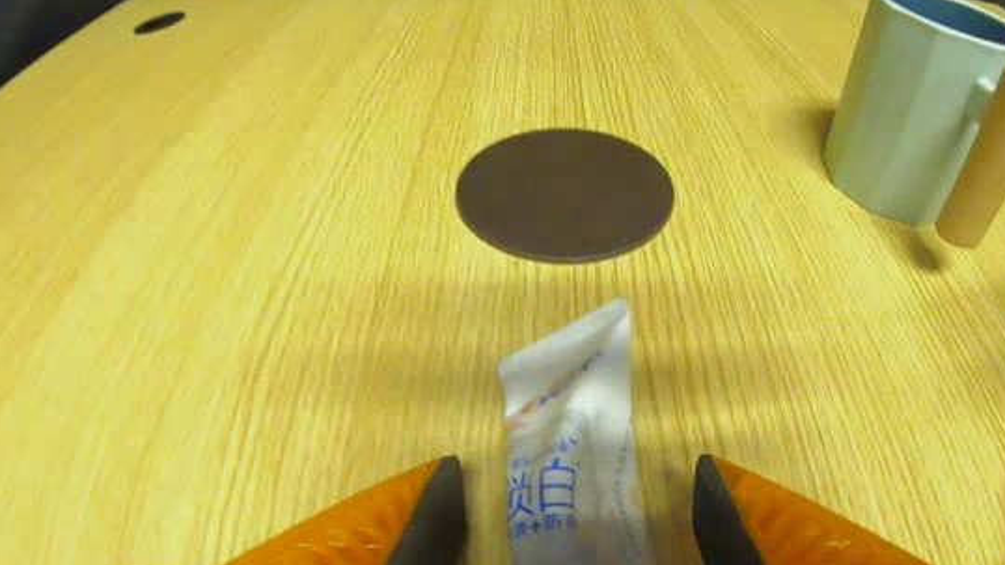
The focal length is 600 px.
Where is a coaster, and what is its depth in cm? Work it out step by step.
Location: (567, 194)
Endpoints: (455, 196), (674, 196)
Size in the image = 674 − 455 = 219 px
True size ≈ 9.5 cm
Distance = focal length × true size / size in the image = 600 × 9.5 / 219 = 26.0 cm
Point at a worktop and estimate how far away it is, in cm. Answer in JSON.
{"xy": [133, 280], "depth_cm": 20.5}
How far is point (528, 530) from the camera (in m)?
0.129
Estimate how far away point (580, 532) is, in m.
0.128
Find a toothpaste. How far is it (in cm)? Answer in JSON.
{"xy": [575, 541], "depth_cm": 12.6}
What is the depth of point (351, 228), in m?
0.240
